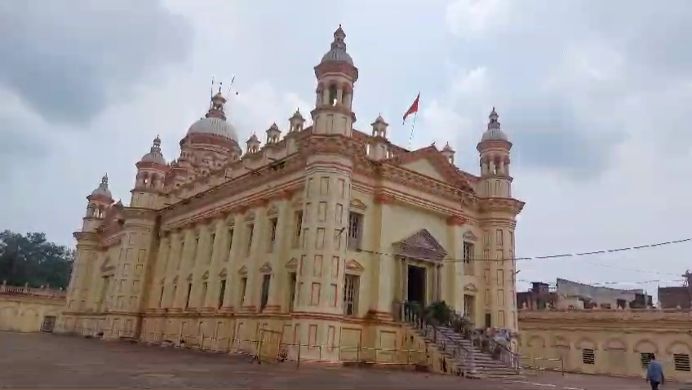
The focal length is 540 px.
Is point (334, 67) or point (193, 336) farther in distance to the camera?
point (193, 336)

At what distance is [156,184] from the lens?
39688 mm

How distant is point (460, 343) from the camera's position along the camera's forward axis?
22.0m

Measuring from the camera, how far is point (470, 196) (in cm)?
3019

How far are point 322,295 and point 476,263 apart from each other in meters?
11.8

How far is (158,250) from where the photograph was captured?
39.0 meters

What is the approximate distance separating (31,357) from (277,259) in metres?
11.0

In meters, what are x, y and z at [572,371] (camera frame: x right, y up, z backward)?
(14.70, -11.47, -34.81)

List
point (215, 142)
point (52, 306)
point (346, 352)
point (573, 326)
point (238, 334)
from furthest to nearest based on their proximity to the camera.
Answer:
point (52, 306), point (215, 142), point (573, 326), point (238, 334), point (346, 352)

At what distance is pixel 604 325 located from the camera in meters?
35.4

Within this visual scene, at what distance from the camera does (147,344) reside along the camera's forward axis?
3338 cm

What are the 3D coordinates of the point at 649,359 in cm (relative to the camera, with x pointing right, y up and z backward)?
(1869, -1014, -3306)

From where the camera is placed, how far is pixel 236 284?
28875mm

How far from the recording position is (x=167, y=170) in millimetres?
41594

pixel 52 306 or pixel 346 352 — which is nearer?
pixel 346 352

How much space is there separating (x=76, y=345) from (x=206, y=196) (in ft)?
35.6

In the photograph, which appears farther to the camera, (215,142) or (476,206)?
(215,142)

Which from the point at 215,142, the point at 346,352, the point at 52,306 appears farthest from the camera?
the point at 52,306

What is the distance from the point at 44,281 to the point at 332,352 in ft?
237

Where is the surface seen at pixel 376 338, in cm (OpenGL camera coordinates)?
(134, -627, -2348)

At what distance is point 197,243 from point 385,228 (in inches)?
562

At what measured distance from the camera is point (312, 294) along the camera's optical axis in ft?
71.3

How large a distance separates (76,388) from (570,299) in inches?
1725
